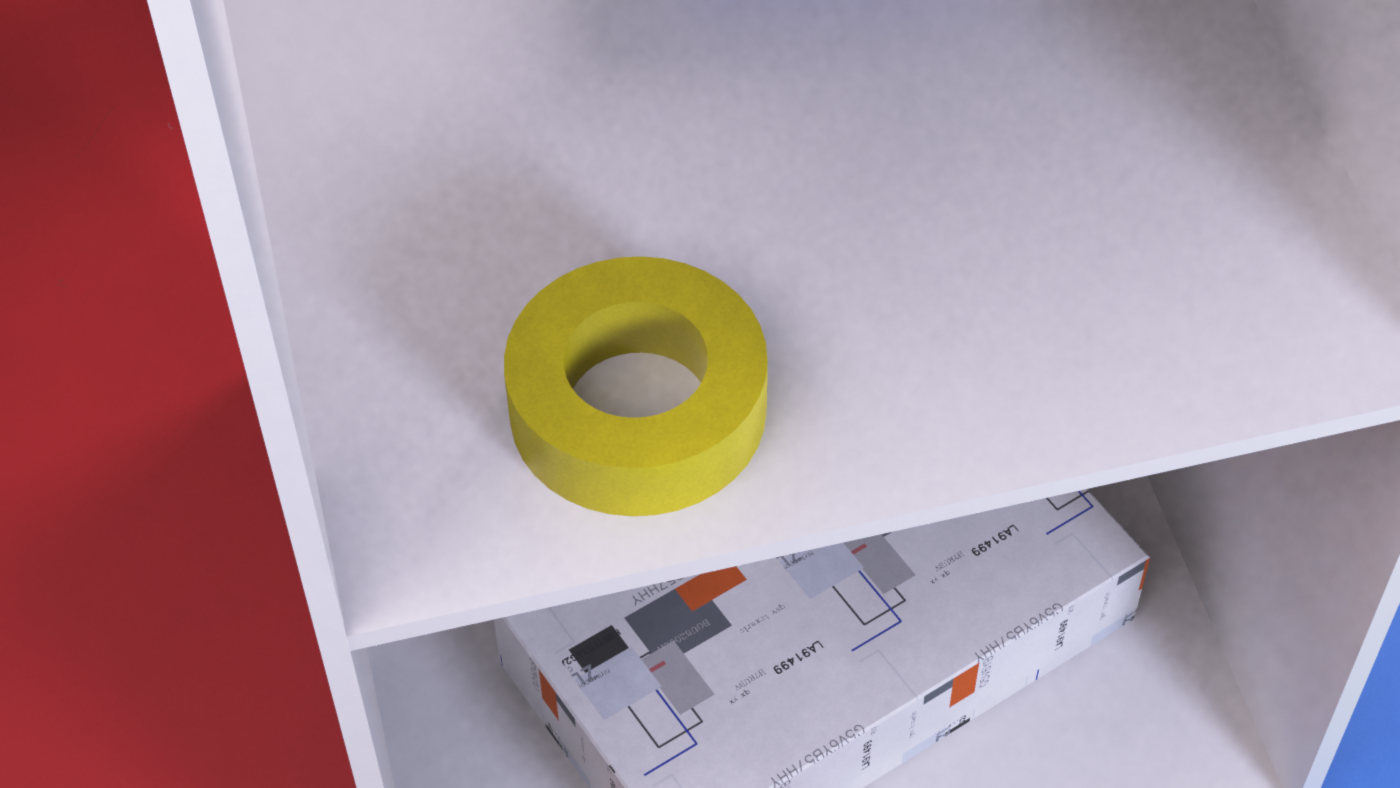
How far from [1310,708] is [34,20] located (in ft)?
1.783

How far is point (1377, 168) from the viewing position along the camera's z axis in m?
0.581

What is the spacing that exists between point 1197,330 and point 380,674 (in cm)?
30.4

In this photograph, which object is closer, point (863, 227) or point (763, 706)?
point (863, 227)

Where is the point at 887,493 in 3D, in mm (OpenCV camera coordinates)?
(42, 22, 544)

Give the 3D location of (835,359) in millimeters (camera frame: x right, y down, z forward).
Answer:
(31, -8, 566)

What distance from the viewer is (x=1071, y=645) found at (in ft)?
2.471

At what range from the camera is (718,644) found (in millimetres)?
722

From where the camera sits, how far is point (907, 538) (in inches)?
29.27

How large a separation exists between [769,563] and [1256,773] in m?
0.159

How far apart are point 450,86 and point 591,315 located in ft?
0.321

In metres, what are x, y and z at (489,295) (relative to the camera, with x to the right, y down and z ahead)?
(-0.050, -0.023, 0.578)

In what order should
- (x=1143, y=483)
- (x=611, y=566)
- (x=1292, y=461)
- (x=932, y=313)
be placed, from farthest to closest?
(x=1143, y=483) > (x=1292, y=461) > (x=932, y=313) > (x=611, y=566)

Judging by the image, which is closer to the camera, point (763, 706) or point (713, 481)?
point (713, 481)

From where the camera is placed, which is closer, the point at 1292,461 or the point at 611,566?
the point at 611,566

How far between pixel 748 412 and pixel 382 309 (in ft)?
0.321

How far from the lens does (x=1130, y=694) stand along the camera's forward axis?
2.474 ft

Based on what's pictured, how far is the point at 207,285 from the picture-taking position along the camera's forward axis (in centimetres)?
86.2

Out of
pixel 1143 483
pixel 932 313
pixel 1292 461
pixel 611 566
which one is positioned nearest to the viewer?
pixel 611 566

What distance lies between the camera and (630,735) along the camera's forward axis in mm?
705

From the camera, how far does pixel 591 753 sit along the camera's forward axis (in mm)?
712

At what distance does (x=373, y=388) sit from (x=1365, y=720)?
1.162ft

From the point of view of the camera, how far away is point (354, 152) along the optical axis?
60.5cm
